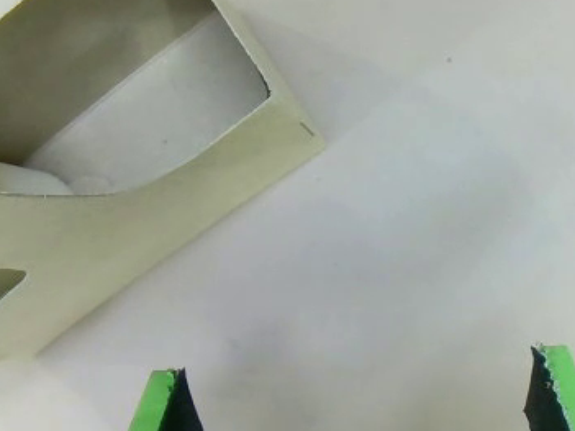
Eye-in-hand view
Q1. So how far away from us is the point at (261, 86) in this picture? Give it in inches.
A1. I'd say 10.2 inches.

Q2. I need the actual distance from the point at (90, 66) to the point at (382, 46), not the on-screen one. Give it in inches.
A2. That's roughly 5.1 inches.

Q3. Judge whether the point at (110, 269) lies more than 20 inches away from the camera.
A3. No

Q4. Guess how far the point at (497, 69) is from the lens. Give it in inches.
A4. Estimated at 9.2 inches.

Q5. What's the length of the vector from the point at (371, 249) to the point at (480, 226)? Give it in inches.
A5. 1.8 inches or so.

Q6. What depth would a depth sensor at the camera report for the point at (371, 249)? Give it in inches.
A6. That's 9.5 inches.

